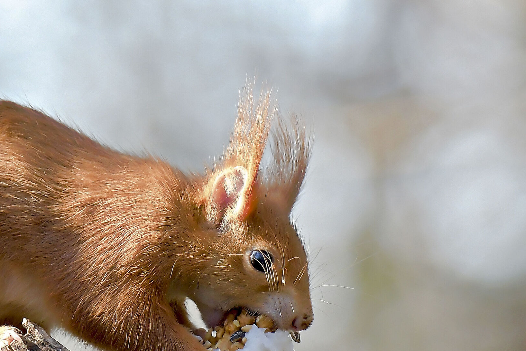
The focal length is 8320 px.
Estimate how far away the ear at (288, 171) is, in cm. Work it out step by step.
Endpoints: (295, 115), (283, 214)
True span ≈ 3.5 cm
Span in pixels = sqrt((295 - 283)^2 + (214 - 115)^2) = 100 px
Depth = focal length * true span / span in pixels = 8320 * 3.5 / 100 = 291.2 cm
